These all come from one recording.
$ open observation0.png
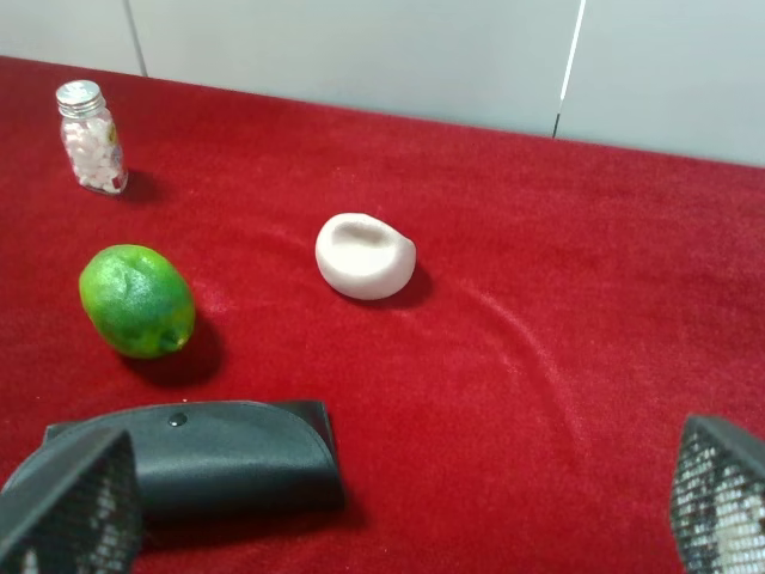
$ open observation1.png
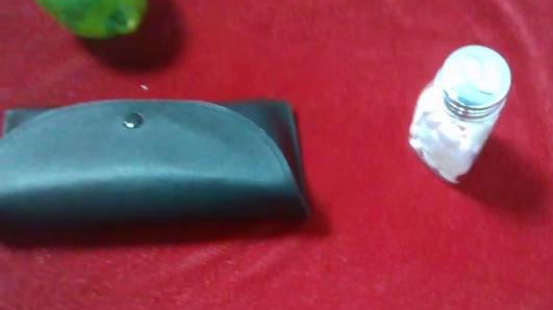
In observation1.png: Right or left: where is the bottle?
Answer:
Right
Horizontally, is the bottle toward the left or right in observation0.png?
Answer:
Left
